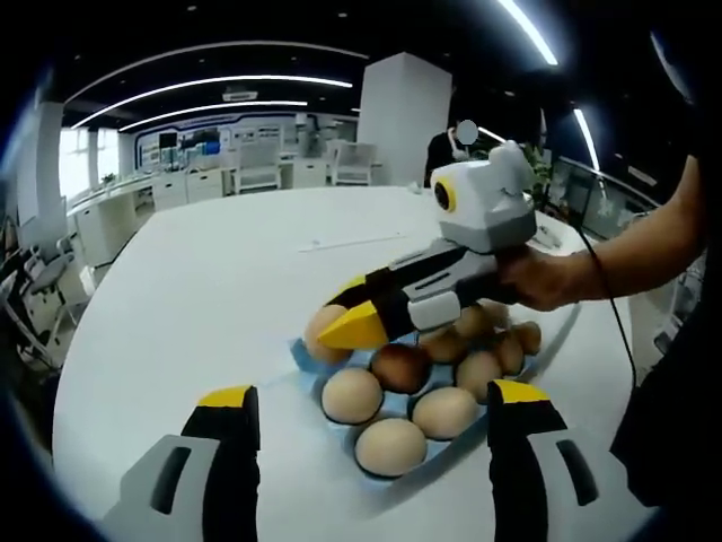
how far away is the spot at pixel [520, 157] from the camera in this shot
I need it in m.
Maybe 0.125 m.
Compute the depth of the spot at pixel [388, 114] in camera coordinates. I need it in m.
I'd estimate 2.851 m.
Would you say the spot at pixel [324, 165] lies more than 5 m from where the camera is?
no
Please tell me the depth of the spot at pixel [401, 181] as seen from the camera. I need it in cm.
I'd say 313.8 cm.
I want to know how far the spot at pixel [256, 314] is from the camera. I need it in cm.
26.9 cm, roughly.
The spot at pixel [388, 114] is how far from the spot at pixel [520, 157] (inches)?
Approximately 138.1 in.
